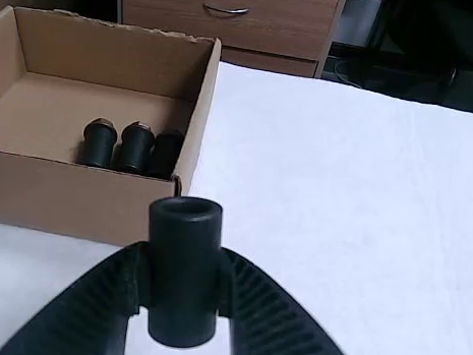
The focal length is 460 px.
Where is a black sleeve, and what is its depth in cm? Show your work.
Pixel: (184, 236)
Edges: (180, 347), (189, 196)
Apparent size = √((189 - 180)² + (347 - 196)²) = 151 px
True size ≈ 4.2 cm
Depth = focal length · true size / apparent size = 460 · 4.2 / 151 = 12.8 cm
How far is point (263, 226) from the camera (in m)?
0.28
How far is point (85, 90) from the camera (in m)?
0.36
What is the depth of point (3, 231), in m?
0.25
